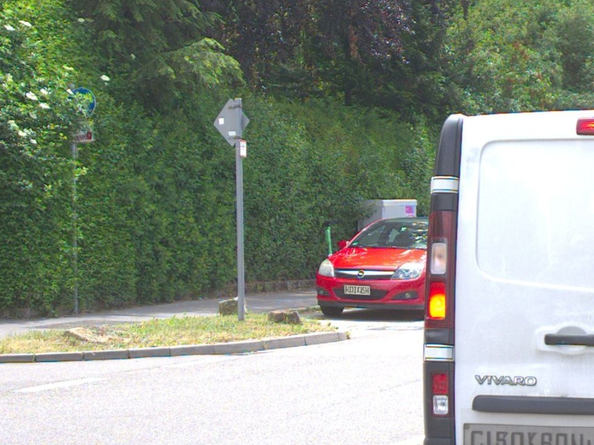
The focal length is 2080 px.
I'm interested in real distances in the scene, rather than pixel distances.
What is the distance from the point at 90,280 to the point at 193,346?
561 cm

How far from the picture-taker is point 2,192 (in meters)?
26.8

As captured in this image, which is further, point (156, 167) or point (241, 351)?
point (156, 167)

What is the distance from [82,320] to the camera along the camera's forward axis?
1072 inches

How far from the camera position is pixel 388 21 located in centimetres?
3464

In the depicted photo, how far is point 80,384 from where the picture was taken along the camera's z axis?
741 inches

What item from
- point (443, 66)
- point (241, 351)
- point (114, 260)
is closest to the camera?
point (241, 351)

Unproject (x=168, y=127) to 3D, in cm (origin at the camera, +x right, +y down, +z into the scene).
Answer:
(-187, -138, 3041)

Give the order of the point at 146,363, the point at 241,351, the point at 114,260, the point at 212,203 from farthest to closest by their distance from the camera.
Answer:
the point at 212,203, the point at 114,260, the point at 241,351, the point at 146,363

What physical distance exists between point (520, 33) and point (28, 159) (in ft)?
67.9

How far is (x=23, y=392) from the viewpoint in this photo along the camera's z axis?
18248 millimetres

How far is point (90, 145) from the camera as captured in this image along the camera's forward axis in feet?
92.4

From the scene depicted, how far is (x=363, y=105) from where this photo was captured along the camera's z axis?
4285cm

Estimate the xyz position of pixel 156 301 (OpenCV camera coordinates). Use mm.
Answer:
(-2020, 1132, 30145)

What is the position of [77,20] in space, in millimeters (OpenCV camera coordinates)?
(-3070, -2809, 29266)

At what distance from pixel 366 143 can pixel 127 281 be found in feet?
30.8

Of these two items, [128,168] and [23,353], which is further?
[128,168]

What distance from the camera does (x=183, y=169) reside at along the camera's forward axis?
3051 centimetres

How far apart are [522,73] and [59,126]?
1843 centimetres

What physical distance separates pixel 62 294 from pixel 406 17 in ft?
34.9

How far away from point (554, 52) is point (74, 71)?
71.5ft

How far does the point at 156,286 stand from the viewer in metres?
30.0

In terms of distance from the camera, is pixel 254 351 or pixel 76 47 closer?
pixel 254 351
